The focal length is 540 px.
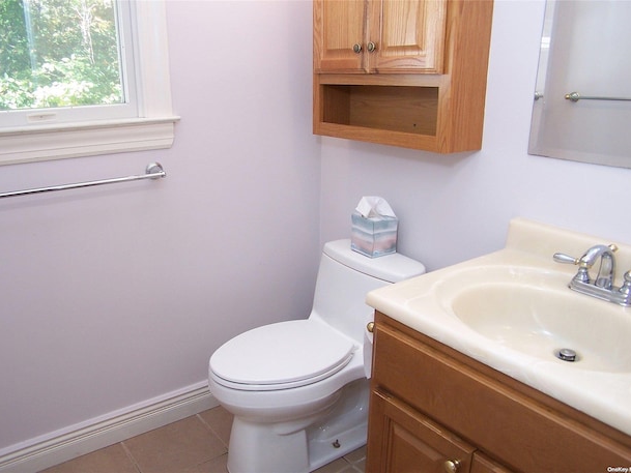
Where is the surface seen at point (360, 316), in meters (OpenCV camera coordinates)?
(0.14, 0.26, 1.76)

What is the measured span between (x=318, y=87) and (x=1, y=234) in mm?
1067

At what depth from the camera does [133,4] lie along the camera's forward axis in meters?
1.64

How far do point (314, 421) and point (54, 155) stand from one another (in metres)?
1.14

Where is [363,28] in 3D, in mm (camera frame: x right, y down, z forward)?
(138, -603, 1571)

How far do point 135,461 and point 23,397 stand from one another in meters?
0.42

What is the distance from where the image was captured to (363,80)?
162 cm

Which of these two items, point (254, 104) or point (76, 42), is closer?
point (76, 42)

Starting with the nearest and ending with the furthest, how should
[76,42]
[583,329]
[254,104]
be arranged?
[583,329]
[76,42]
[254,104]

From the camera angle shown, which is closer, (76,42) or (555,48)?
(555,48)

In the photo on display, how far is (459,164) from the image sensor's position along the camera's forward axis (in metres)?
1.62

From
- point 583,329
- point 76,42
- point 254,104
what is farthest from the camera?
point 254,104

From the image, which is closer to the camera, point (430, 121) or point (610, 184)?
point (610, 184)

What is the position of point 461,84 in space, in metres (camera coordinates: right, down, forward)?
(0.38, -0.40, 1.42)

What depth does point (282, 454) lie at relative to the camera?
172 cm

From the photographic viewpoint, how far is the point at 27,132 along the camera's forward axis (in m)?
1.51

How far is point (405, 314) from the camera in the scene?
111cm

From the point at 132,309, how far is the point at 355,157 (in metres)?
0.95

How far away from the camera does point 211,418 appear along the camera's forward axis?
2.06 m

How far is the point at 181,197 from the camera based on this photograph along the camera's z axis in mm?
1854

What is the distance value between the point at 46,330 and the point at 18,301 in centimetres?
13

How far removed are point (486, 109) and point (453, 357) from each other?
2.53 feet

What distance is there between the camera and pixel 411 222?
182 cm
